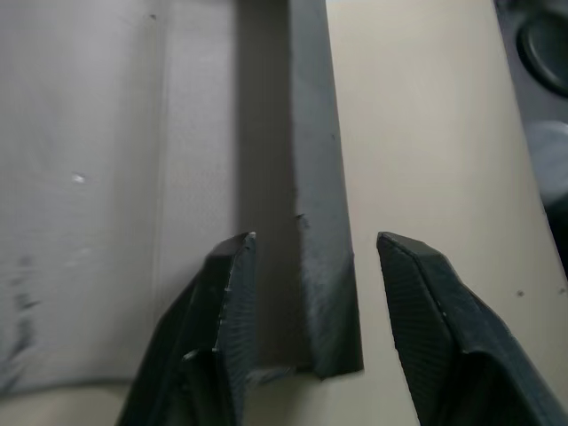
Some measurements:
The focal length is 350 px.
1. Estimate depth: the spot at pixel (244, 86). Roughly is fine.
~14 cm
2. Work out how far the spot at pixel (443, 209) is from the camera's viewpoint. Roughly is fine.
~14 cm
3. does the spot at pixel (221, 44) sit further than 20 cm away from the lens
no
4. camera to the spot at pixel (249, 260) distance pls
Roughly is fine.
~10 cm
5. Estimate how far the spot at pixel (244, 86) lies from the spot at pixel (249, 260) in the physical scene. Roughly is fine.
~7 cm
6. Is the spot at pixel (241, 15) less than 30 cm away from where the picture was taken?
yes
